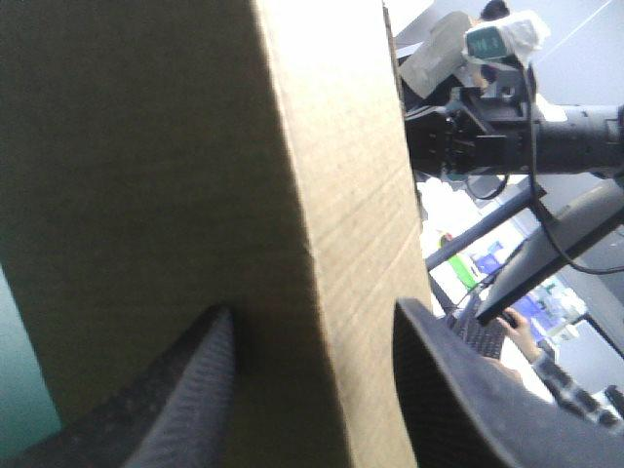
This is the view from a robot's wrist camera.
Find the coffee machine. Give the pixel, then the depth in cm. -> I don't see a coffee machine.
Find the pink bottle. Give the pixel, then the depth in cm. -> I can't find the pink bottle in this picture.
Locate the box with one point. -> 146,146
